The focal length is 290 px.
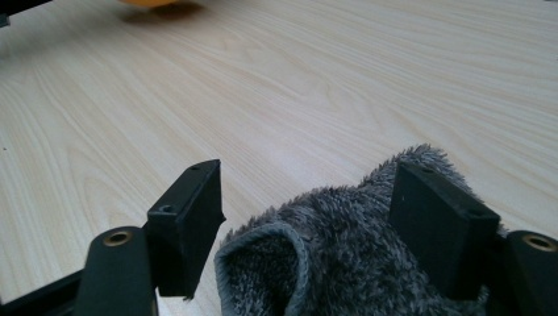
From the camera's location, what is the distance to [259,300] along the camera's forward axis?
110 millimetres

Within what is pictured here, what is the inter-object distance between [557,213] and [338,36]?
0.720 feet

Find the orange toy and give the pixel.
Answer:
[150, 3]

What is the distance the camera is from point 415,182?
84mm

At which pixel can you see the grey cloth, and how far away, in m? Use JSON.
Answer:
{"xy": [341, 262], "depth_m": 0.127}

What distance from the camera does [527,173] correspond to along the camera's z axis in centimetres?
16.6

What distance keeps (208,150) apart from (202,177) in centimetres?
12.0

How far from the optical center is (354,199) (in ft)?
0.410

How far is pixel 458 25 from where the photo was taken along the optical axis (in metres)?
0.275

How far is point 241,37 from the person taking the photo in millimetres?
303

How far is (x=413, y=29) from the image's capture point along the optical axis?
0.278 m

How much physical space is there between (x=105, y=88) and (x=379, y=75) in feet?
0.816

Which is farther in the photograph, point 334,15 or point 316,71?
point 334,15

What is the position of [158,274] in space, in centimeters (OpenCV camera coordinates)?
(-2.9, 2.9, 7.0)

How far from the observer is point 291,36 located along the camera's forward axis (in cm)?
29.4

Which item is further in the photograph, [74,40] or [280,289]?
[74,40]

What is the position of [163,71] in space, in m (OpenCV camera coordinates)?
(-0.111, -0.083, 0.276)

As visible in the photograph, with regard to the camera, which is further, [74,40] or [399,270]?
[74,40]

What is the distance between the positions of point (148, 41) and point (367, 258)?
322 mm
